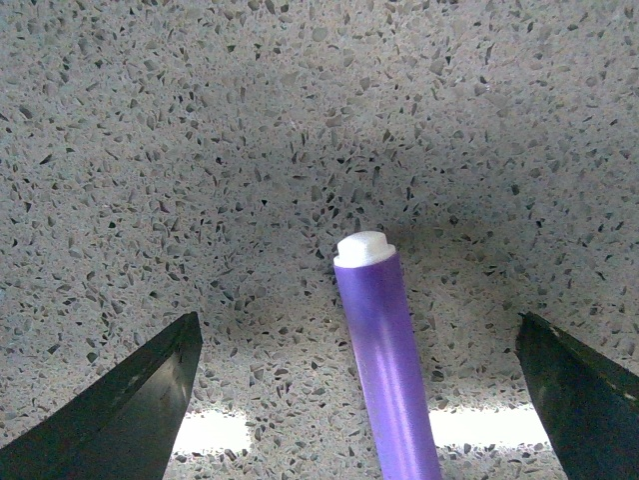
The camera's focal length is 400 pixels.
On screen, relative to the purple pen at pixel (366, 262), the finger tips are lower.
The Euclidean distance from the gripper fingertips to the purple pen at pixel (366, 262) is 2.1 cm.
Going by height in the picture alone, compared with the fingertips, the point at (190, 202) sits higher.
